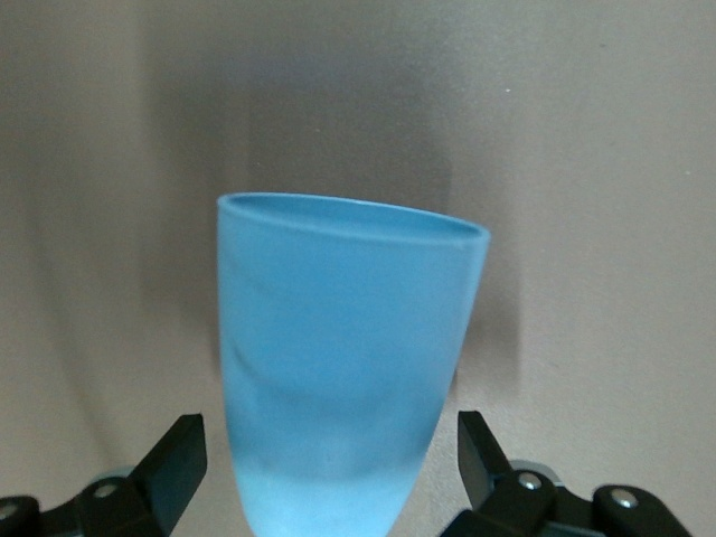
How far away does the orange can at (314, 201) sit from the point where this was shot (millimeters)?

Not in view

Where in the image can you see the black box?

No black box in view

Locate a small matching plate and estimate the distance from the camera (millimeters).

Not visible

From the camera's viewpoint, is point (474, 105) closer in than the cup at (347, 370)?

No

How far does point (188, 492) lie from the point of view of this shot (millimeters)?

135 millimeters

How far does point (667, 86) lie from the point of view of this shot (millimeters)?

151 millimeters

